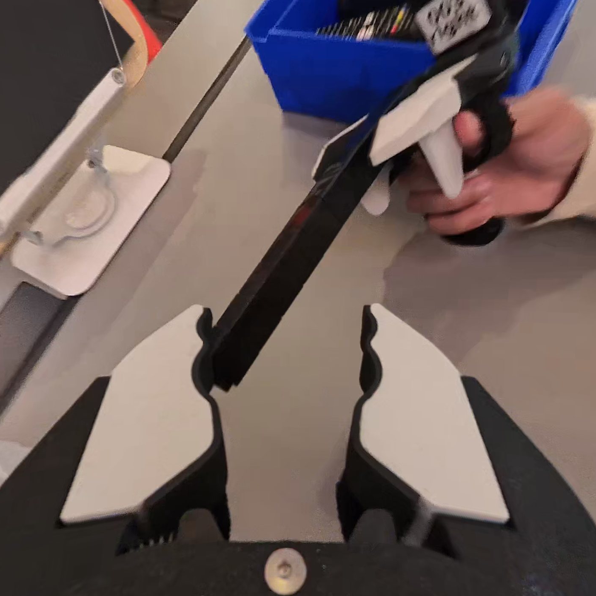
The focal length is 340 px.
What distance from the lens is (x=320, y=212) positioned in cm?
17.3

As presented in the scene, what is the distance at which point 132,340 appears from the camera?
379mm

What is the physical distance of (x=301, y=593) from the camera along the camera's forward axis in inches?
1.68

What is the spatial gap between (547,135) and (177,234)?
1.211 ft

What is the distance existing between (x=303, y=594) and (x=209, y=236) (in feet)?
1.346

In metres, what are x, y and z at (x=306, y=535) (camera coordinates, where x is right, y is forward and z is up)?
(0.006, 0.257, -0.194)

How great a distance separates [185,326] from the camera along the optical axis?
0.357 ft

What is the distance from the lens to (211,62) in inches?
22.81

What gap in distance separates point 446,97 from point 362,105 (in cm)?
26.4

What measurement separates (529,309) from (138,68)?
1.506 ft

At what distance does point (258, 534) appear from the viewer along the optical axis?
265 millimetres

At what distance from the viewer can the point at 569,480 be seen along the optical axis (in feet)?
0.783

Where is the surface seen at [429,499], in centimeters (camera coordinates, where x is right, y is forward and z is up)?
(2.4, 5.9, -3.7)

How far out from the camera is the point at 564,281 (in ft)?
1.001

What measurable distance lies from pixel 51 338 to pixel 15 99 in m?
0.247

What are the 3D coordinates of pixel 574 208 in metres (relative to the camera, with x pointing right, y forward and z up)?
(0.200, 0.263, 0.062)

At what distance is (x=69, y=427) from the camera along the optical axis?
72mm

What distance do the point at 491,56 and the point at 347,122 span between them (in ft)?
0.907
